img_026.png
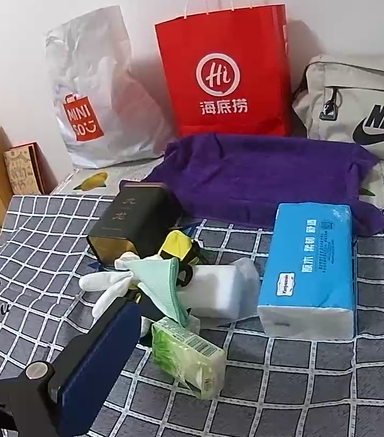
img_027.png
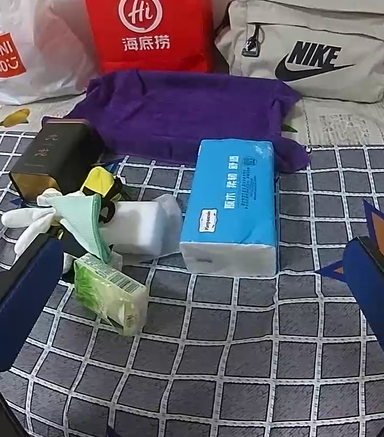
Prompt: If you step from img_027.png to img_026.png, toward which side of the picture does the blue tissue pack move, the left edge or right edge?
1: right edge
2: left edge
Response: 1

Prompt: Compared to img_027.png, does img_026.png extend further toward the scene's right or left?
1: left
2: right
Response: 1

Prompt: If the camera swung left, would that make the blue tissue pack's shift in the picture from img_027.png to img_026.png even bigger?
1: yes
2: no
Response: 1

